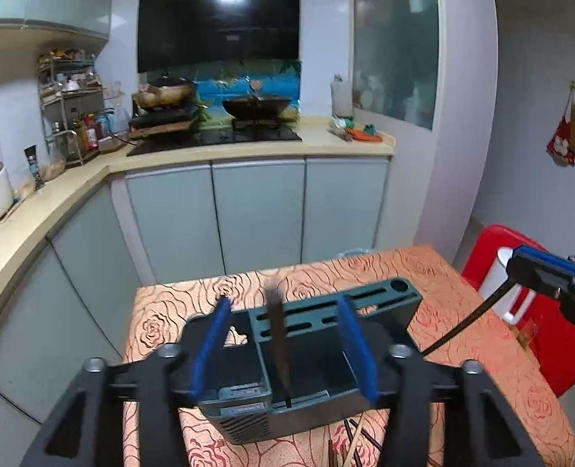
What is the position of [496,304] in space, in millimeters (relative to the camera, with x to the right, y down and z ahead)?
(647, 215, 584)

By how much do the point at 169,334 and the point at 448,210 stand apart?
1023mm

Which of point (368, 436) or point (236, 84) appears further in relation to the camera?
point (236, 84)

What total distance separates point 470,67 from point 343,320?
1000 mm

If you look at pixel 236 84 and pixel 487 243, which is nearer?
pixel 487 243

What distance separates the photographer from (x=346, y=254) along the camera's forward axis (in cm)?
123.1

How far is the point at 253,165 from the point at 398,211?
63.2 cm

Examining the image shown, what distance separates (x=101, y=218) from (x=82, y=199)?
0.492 ft

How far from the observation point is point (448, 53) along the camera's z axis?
562 mm

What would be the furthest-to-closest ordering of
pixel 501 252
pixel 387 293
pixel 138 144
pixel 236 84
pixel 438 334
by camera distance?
1. pixel 236 84
2. pixel 138 144
3. pixel 501 252
4. pixel 438 334
5. pixel 387 293

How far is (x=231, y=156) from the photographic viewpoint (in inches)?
36.34

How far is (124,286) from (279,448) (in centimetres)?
99.5

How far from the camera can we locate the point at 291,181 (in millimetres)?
1018

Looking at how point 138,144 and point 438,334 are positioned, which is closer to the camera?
point 438,334

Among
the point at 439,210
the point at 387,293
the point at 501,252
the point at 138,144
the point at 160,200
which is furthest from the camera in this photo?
the point at 138,144

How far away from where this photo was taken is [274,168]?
977 mm

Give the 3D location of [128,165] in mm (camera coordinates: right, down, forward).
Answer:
(-613, -268, 840)

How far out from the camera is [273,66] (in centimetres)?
121.3

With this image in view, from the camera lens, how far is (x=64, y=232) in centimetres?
54.8

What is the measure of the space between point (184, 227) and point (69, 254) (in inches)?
20.48

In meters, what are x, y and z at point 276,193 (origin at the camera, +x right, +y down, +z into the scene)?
(-0.044, -0.160, 1.036)

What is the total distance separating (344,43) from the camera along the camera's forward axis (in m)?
1.185

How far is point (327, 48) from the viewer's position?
1194 mm
